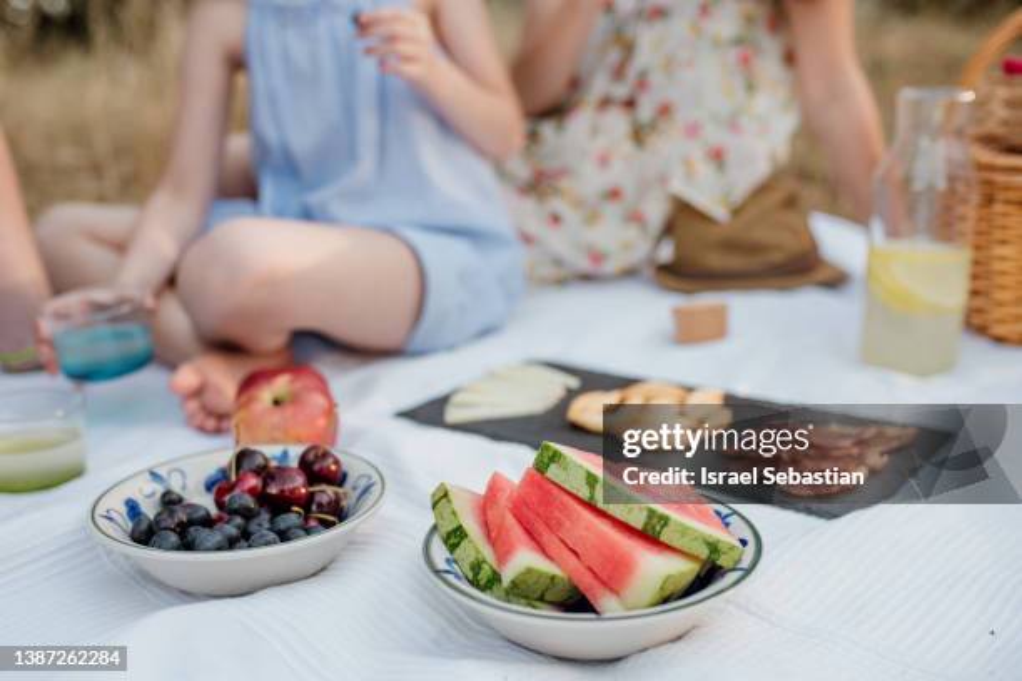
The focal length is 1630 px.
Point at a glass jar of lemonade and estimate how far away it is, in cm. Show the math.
Position in the image: (922, 237)
Opposite edges: (909, 371), (935, 90)
Apparent size = sqrt((935 - 909)^2 + (371 - 90)^2) = 282 px
True size: about 24.2 cm
Distance from the camera = focal length * true size / apparent size = 1630 * 24.2 / 282 = 139.9 cm
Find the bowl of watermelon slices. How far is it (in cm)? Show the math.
Position in the image: (583, 559)
Opposite edges: (423, 543), (750, 573)
Apparent size = sqrt((750 - 423)^2 + (573 - 543)^2) = 328 px
True size: about 18.0 cm
Distance from the camera = focal length * true size / apparent size = 1630 * 18.0 / 328 = 89.5 cm
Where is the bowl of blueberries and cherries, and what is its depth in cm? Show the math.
Position in the image: (237, 514)
Opposite edges: (94, 531), (381, 494)
Apparent size = sqrt((381 - 94)^2 + (531 - 494)^2) = 289 px
True size: about 17.8 cm
Distance from the camera = focal length * true size / apparent size = 1630 * 17.8 / 289 = 100.4 cm
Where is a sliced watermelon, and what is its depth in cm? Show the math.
Position in the image: (642, 514)
Opposite edges: (536, 453), (740, 556)
Apparent size = sqrt((740 - 536)^2 + (556 - 453)^2) = 229 px
True size: about 12.5 cm
Distance from the camera = focal length * true size / apparent size = 1630 * 12.5 / 229 = 89.0 cm
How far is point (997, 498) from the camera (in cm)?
109.1
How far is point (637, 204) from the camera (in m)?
1.77
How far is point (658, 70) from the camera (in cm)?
172.7
